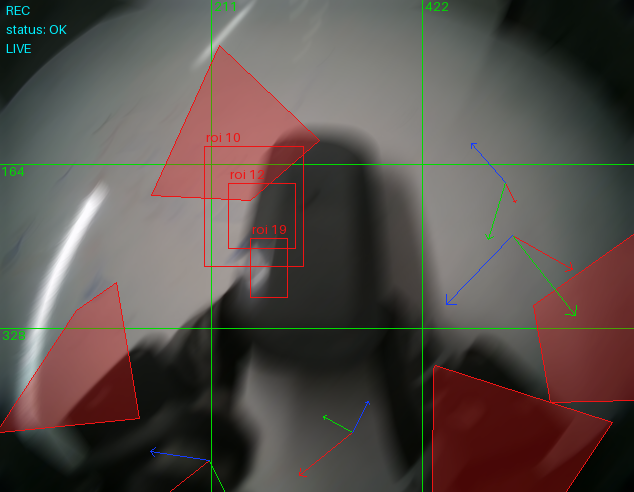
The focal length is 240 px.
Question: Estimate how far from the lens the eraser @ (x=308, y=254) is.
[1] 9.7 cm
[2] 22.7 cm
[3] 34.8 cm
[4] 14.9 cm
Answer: 1

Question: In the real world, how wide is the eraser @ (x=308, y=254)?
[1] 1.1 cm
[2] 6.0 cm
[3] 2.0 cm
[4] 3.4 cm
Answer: 2

